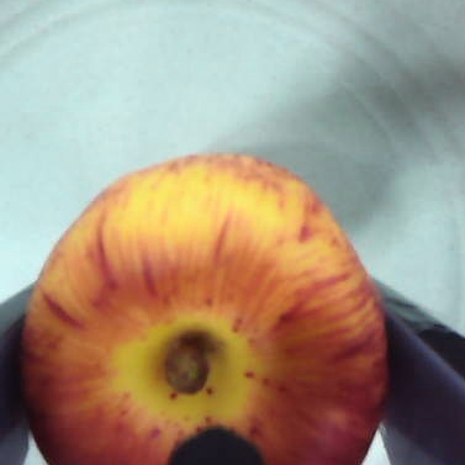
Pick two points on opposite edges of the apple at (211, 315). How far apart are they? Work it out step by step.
Actual size ≈ 6.0 cm
Edges: (27, 315), (382, 315)
Size in pixels = 382 − 27 = 355 px
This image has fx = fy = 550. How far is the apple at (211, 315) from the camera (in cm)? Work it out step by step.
Distance from the camera = focal length × actual size ÷ size in pixels = 550 × 6.0 ÷ 355 = 9.3 cm
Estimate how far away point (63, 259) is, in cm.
9.2
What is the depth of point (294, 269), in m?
0.087
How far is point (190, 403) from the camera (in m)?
0.088
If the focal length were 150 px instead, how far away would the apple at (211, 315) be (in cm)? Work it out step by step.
Distance from the camera = focal length × actual size ÷ size in pixels = 150 × 6.0 ÷ 355 = 2.5 cm
